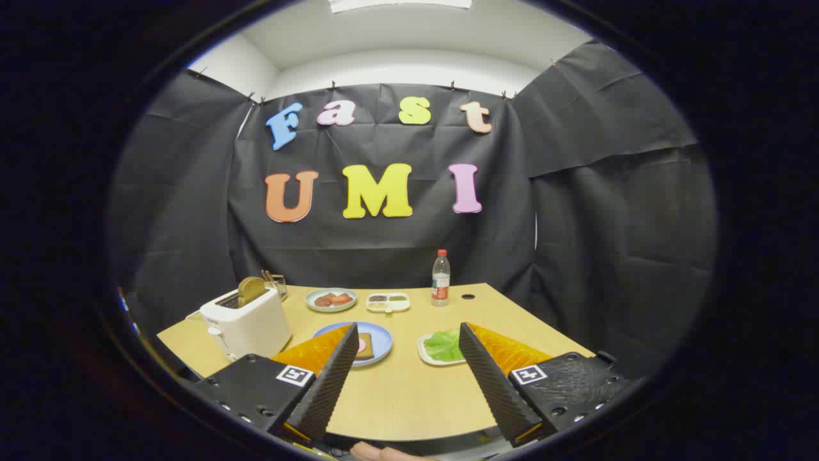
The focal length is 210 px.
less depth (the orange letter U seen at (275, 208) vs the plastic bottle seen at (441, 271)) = The plastic bottle
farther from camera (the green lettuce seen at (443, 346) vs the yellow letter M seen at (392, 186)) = The yellow letter M
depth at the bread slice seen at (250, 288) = 32.6 centimetres
